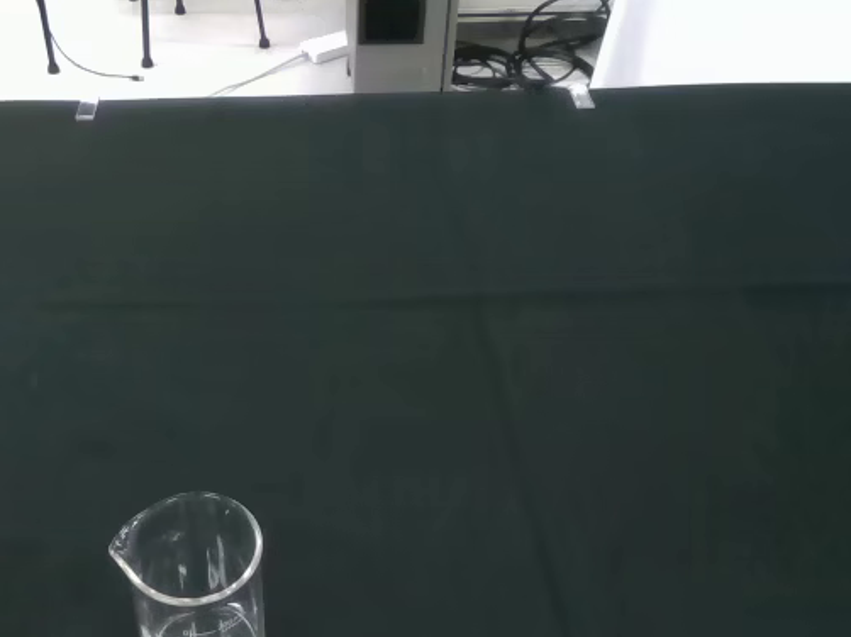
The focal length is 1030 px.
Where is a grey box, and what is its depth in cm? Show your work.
Location: (400, 9)
Endpoints: (348, 12), (456, 12)
Size in the image = 456 - 348 = 108 px
Real size ≈ 24.0 cm
Depth = focal length · real size / size in the image = 1030 · 24.0 / 108 = 228.9 cm
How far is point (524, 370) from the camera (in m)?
0.741
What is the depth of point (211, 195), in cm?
91.5
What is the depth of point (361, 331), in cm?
77.2
